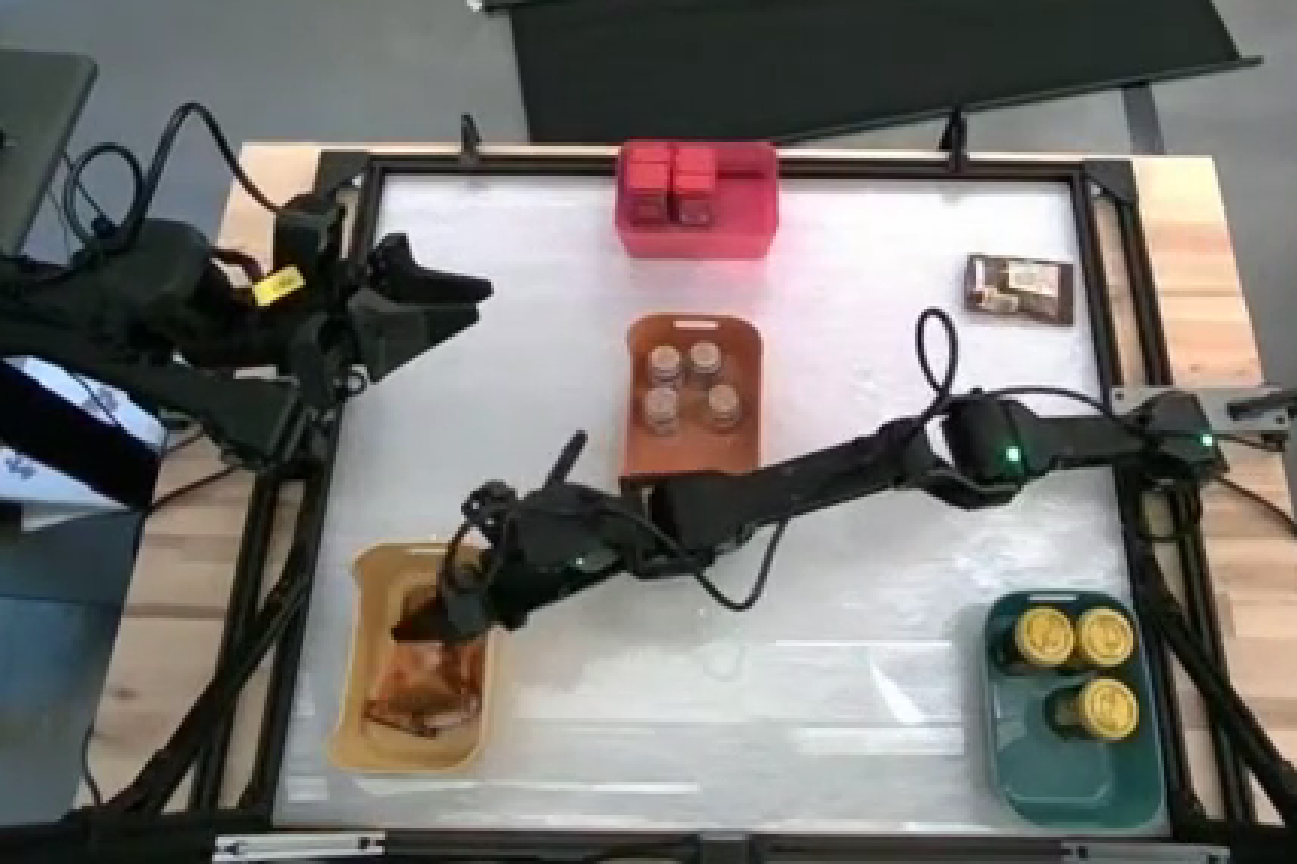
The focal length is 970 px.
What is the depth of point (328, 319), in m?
0.580
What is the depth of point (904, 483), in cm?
73.7
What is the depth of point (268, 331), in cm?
63.6
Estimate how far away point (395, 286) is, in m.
0.683
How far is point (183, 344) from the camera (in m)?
0.641
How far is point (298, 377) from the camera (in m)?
0.575
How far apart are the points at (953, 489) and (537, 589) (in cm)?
33.8
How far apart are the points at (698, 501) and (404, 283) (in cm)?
27.8
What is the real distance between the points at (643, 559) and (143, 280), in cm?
39.0
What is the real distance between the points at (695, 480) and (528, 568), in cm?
15.1
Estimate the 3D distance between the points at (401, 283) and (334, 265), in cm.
4.6
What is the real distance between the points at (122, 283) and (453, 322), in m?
0.191
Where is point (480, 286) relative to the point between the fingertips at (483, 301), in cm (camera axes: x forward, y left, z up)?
1.6, 0.6, 1.1
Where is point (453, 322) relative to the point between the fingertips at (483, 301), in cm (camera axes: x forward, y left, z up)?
-2.2, 1.5, -1.4
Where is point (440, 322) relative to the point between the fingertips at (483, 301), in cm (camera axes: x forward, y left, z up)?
-2.4, 2.2, -1.4
